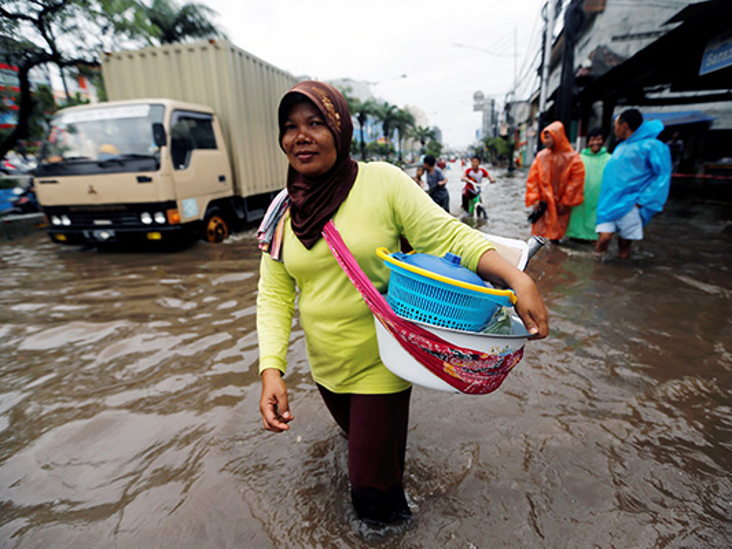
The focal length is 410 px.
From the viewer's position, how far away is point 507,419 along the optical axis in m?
2.50

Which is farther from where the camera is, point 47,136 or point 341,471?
point 47,136

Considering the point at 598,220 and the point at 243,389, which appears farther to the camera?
the point at 598,220

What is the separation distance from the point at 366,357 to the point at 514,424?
56.4 inches

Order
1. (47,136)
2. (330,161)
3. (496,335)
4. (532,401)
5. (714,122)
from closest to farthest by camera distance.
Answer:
1. (496,335)
2. (330,161)
3. (532,401)
4. (47,136)
5. (714,122)

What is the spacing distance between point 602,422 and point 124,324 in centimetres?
418

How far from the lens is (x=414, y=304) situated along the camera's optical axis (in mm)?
1152

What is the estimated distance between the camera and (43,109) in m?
15.0

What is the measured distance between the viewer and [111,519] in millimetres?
1936

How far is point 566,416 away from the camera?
2474 millimetres

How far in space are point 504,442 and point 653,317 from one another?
2.45 meters

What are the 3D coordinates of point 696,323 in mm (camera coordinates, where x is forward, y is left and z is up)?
(3567, -2979, -437)

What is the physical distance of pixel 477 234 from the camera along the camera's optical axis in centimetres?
134

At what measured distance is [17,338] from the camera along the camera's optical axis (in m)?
3.90

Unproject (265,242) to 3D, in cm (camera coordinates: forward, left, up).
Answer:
(158, 38, 12)

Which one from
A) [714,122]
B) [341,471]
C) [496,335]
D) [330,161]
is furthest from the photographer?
[714,122]

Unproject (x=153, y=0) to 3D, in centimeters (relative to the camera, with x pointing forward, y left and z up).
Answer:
(1366, 702, 907)

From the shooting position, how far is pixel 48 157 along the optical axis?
6373mm

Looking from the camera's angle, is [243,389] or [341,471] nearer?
[341,471]

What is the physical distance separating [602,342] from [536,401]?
1.14m

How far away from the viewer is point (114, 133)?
624cm

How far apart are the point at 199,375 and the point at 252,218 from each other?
5637mm

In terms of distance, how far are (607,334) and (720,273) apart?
274cm
